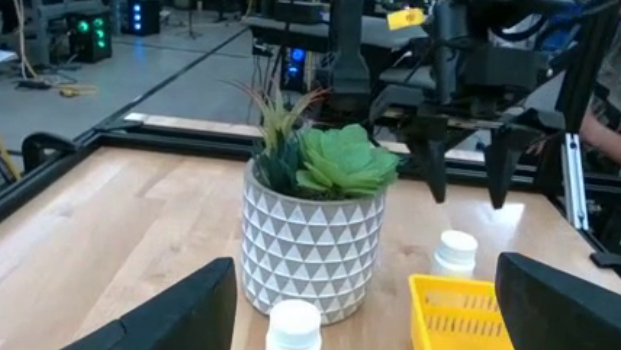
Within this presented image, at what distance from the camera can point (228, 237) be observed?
0.555m

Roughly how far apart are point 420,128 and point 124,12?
16.613ft

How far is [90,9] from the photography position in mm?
4075

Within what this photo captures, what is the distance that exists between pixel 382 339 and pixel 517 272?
35.2 centimetres

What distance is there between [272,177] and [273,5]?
1.074 m

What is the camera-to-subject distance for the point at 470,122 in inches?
17.11

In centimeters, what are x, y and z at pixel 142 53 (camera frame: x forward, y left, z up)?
(492.6, 173.3, 125.9)

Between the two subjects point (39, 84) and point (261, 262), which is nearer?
point (261, 262)

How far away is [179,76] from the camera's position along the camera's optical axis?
4.064 metres

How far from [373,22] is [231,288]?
52.98 inches

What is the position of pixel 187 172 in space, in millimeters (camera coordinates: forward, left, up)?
(711, 184, 4)

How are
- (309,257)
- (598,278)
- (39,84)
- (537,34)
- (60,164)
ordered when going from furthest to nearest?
1. (39,84)
2. (60,164)
3. (598,278)
4. (537,34)
5. (309,257)

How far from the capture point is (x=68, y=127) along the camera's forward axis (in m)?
2.932

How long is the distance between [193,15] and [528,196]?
16.425 feet

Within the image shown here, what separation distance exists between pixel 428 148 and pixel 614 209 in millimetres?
526

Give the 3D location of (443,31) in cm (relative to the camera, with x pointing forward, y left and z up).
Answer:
(43.0, -12.2, 13.1)

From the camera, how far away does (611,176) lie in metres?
0.802

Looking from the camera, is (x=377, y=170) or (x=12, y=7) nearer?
(x=377, y=170)

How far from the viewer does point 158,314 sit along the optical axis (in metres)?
0.076

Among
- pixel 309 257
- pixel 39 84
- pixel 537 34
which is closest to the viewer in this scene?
pixel 309 257

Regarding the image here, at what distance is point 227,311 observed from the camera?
3.79 inches

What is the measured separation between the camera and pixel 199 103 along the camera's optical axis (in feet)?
11.188

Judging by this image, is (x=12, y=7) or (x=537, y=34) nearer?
(x=537, y=34)
